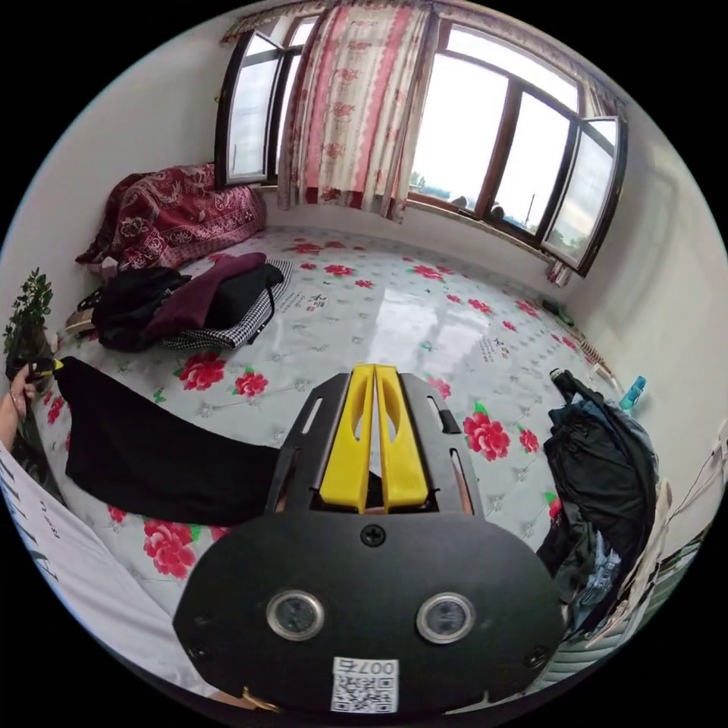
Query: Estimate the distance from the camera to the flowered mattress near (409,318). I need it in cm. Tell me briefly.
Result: Roughly 86.5 cm.
